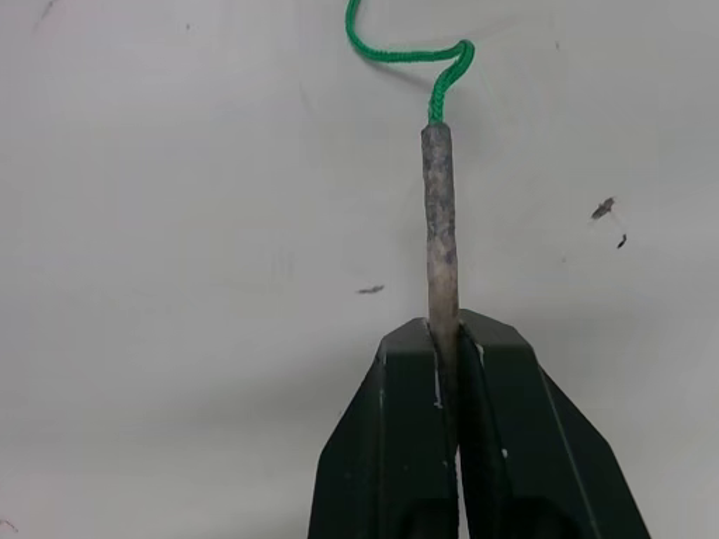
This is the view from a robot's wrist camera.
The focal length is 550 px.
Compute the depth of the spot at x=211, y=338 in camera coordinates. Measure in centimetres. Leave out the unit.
12.7
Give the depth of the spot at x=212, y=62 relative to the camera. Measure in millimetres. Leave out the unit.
146
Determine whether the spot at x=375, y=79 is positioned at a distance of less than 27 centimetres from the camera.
yes
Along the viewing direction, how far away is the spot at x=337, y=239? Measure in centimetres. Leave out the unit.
13.3
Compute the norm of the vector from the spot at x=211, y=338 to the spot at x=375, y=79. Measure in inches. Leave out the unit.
3.0
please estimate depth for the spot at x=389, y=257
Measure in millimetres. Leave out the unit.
132
